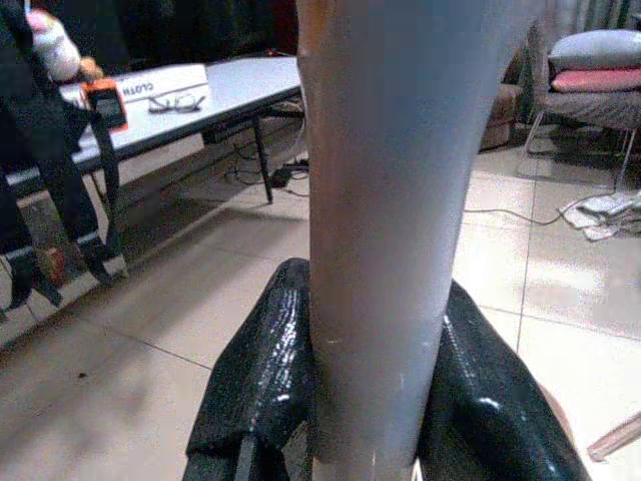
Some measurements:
Q1. whats closer to the camera pixel (57, 447) or pixel (361, 298)
Format: JSON
A1. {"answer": "pixel (361, 298)"}

Q2. Compute the norm of the vector from pixel (543, 322) to pixel (61, 42). Report lengths in inches. Format: JSON
A2. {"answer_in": 48.1}

Q3. Tell me how far into the scene pixel (211, 113) sits, measured from the camera. Report lengths in inches. Format: JSON
A3. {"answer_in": 30.9}

Q4. what depth is pixel (341, 385) at
Report lengths in inches. Format: JSON
A4. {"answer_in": 2.5}

Q5. How far back is pixel (61, 42) relative to pixel (335, 435), as seen by the camera, in inches? Format: JSON
A5. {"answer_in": 22.1}

